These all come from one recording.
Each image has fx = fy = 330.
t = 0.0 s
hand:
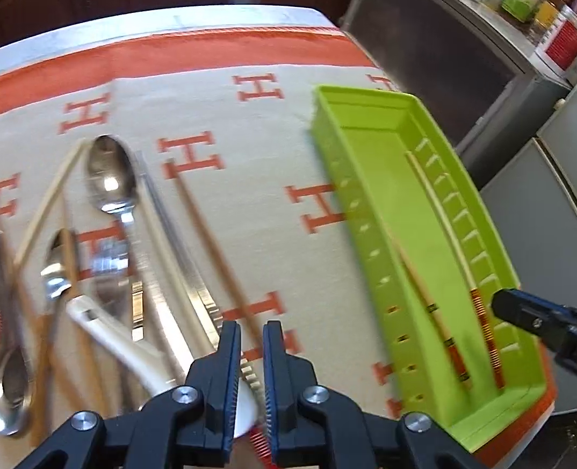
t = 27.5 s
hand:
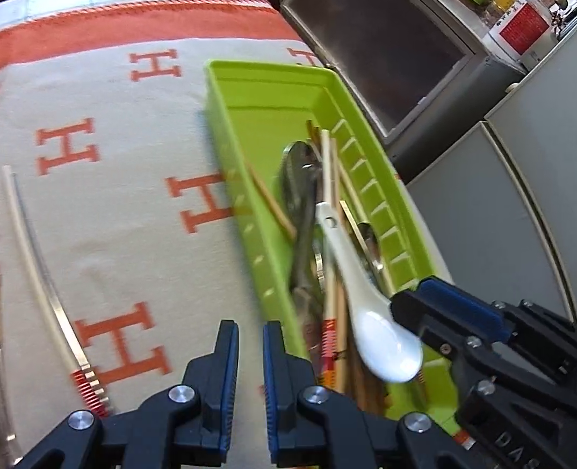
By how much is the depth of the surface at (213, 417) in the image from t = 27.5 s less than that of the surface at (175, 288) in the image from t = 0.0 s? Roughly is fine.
13 centimeters
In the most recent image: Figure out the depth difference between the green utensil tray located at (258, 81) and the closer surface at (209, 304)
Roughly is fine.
About 6 centimeters
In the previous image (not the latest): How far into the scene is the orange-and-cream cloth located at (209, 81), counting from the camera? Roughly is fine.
About 31 centimeters
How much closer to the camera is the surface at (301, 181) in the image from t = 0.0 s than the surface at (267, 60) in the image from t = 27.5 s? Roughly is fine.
5 centimeters
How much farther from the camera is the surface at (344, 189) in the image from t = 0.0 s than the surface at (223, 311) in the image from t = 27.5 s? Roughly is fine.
6 centimeters
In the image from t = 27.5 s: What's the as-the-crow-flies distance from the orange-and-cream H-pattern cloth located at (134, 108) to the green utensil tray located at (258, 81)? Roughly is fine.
About 10 centimeters
